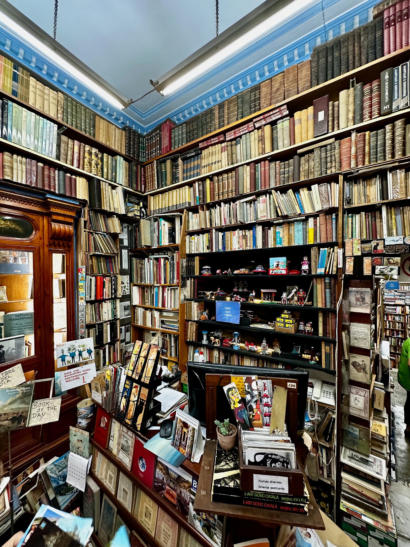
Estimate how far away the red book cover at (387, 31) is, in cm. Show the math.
Endpoints: (386, 8), (386, 54)
True span ≈ 35.2 cm
Apparent span = 54 - 8 = 46 px
Focal length ≈ 220 px
Depth = focal length · true span / apparent span = 220 · 35.2 / 46 = 168.3 cm
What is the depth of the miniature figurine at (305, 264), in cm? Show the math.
Endpoints: (306, 256), (304, 274)
True span ≈ 16.9 cm
Apparent span = √((306 - 304)² + (274 - 256)²) = 18 px
Depth = focal length · true span / apparent span = 220 · 16.9 / 18 = 206.6 cm
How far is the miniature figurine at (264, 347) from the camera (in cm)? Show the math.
Endpoints: (265, 337), (263, 354)
True span ≈ 17.2 cm
Apparent span = √((265 - 263)² + (354 - 337)²) = 17 px
Depth = focal length · true span / apparent span = 220 · 17.2 / 17 = 222.6 cm
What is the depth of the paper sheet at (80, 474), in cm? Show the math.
Endpoints: (91, 456), (82, 491)
True span ≈ 24.4 cm
Apparent span = √((91 - 82)² + (491 - 456)²) = 36 px
Depth = focal length · true span / apparent span = 220 · 24.4 / 36 = 149.1 cm
